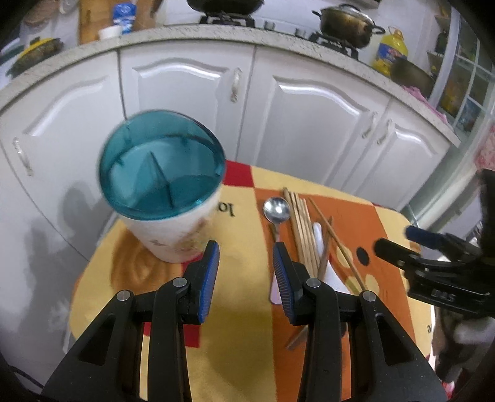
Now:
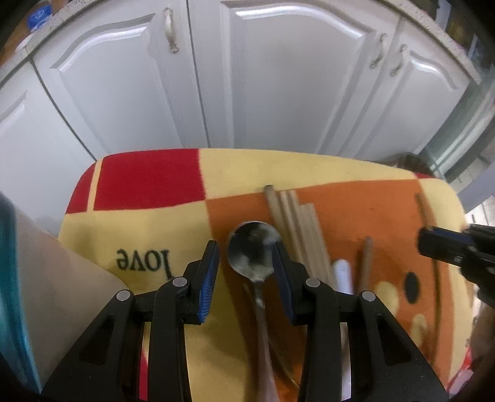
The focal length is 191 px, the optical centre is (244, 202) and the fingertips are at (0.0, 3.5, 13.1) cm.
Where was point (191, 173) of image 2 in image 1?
[245, 174]
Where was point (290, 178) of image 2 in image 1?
[295, 188]
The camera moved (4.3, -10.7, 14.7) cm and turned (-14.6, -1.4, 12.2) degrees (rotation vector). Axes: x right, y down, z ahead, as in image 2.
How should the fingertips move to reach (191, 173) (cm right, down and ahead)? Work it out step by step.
Match in image 1: (245, 174)
Lens distortion: small
With the camera's turn undone = (245, 174) rotated by (14.6, 1.4, -12.2) degrees = (238, 121)
Disparity in y = 121 - 173 = -52 px
Pixels from centre = 121 - 202 = -81 px
Depth = (focal length * move down - pixels from centre * move ahead) / disparity = (191 * (-10.7) - (-81) * 14.7) / (-52) = (-2043.7 - (-1190.7)) / (-52) = -853 / (-52) = 16.4 cm
Right of the camera ~ -4.7 cm
Down from the camera ~ -2.6 cm
Offset = (right, down, depth) - fingertips = (-4.7, -2.6, 16.4) - (0.0, 3.5, 13.1) = (-4.7, -6.1, 3.3) cm
Between the fingers? no
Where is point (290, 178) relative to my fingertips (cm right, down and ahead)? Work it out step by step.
Match in image 1: (295, 188)
Lens distortion: small
With the camera's turn undone = (295, 188) rotated by (14.6, 1.4, -12.2) degrees = (293, 125)
Disparity in y = 125 - 178 = -53 px
Pixels from centre = 125 - 202 = -77 px
Depth = (focal length * move down - pixels from centre * move ahead) / disparity = (191 * (-10.7) - (-77) * 14.7) / (-53) = (-2043.7 - (-1131.9)) / (-53) = -911.8 / (-53) = 17.2 cm
Right of the camera ~ 4.3 cm
Down from the camera ~ -2.2 cm
Offset = (right, down, depth) - fingertips = (4.3, -2.2, 17.2) - (0.0, 3.5, 13.1) = (4.3, -5.7, 4.1) cm
Between the fingers? no
